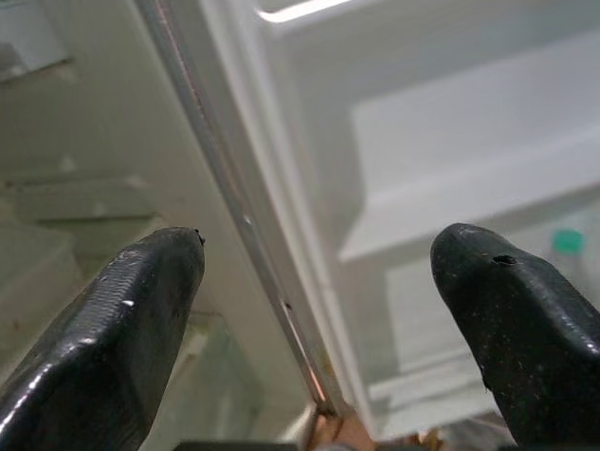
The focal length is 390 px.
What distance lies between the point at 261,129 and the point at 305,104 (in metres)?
0.061

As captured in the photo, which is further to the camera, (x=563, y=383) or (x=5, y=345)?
(x=5, y=345)

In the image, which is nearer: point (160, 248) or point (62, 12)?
point (160, 248)

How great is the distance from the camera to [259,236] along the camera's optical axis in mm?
431

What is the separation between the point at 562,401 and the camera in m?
0.060

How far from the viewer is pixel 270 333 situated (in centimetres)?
55.6

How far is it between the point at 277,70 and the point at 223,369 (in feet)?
1.481

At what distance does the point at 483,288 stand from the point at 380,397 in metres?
0.488

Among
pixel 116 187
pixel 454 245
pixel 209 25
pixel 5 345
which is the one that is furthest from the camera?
pixel 116 187

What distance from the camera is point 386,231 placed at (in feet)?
1.196

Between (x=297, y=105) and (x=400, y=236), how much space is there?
15.1 centimetres

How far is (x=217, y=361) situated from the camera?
55.7cm

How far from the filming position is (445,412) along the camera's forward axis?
52.9cm

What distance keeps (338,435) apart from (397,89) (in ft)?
1.966

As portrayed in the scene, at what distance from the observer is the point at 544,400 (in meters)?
0.064

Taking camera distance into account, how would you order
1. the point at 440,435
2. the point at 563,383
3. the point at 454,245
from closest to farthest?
the point at 563,383, the point at 454,245, the point at 440,435

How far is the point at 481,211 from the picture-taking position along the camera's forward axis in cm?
35.2

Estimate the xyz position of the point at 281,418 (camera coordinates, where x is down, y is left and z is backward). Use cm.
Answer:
(33.4, 3.1, -66.2)

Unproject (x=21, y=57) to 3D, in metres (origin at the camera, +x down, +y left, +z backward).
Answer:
(-0.150, 0.249, -0.340)

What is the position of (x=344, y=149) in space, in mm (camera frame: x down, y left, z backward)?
(-70, -41, -352)

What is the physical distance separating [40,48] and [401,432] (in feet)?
2.037

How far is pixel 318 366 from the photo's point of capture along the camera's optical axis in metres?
0.583

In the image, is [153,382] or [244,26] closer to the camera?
[153,382]
